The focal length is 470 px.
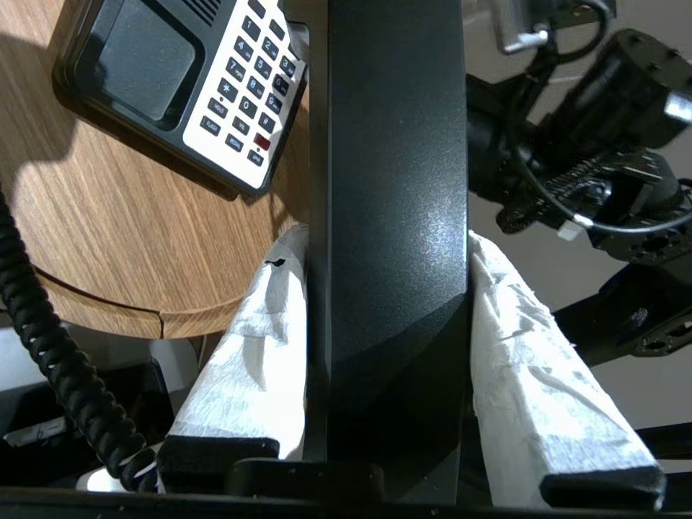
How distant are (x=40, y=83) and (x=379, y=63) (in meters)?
0.23

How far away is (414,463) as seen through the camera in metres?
0.09

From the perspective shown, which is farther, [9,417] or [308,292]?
[9,417]

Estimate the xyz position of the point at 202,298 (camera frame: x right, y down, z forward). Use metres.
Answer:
(-0.106, 0.029, 0.345)

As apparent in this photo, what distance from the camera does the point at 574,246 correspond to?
2.905 feet

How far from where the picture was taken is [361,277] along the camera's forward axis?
0.293ft

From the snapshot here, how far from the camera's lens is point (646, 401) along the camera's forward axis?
761 mm

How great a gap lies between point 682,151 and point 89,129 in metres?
0.90

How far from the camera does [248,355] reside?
7.4 centimetres

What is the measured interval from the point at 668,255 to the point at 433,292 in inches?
14.12

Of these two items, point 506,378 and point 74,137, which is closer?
point 506,378

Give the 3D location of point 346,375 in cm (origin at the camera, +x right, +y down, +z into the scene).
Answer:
(0.0, 2.2, 8.9)

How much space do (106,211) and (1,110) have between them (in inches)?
2.90

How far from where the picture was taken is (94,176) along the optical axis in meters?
0.27

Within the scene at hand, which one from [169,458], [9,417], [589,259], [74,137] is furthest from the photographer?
[589,259]

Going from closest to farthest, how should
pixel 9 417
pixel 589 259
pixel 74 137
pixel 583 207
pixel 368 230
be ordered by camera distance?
pixel 368 230 → pixel 74 137 → pixel 583 207 → pixel 9 417 → pixel 589 259

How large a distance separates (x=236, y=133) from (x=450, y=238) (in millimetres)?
255

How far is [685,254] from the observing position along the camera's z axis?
1.189 ft

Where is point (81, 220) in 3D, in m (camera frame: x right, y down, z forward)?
(-0.153, -0.022, 0.269)

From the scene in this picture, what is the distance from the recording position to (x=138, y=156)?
294 millimetres

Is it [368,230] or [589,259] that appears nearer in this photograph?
[368,230]

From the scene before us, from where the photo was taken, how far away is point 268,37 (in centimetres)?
32.2

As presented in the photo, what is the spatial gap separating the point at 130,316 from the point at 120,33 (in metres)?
0.16
